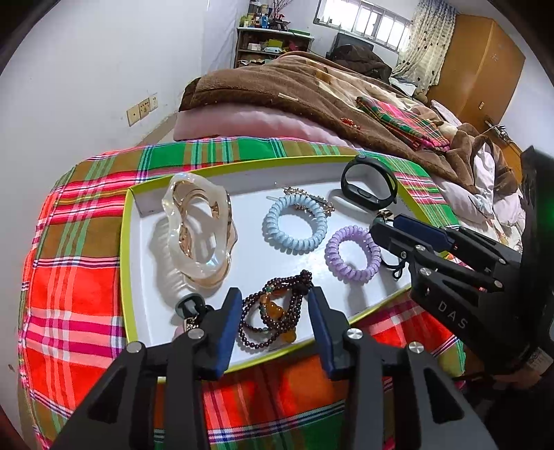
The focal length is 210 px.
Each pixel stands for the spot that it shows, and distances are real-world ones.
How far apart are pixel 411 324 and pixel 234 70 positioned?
555mm

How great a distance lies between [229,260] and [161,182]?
9.1cm

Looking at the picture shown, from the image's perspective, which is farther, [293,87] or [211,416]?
[293,87]

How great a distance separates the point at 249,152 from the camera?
9.33 inches

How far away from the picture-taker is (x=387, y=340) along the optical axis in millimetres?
142

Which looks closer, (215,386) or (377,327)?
(215,386)

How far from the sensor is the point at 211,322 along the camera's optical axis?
8.6cm

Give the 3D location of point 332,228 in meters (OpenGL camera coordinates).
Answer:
(0.055, 0.009, -0.195)

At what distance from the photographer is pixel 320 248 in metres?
0.18

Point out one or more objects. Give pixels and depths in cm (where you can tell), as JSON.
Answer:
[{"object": "plaid cloth", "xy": [76, 277]}, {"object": "dark bead bracelet", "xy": [273, 311]}, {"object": "tray", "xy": [126, 263], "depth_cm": 11.7}]

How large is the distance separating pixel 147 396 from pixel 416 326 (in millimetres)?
205

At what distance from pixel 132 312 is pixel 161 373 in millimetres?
60

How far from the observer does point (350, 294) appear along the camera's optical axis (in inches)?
6.30

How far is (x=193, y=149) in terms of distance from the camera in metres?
0.23

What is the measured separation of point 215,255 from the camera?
0.13m

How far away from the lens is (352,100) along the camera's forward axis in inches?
24.29

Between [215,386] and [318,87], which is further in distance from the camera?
[318,87]

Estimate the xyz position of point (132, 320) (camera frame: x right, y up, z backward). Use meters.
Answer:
(-0.084, -0.049, -0.099)
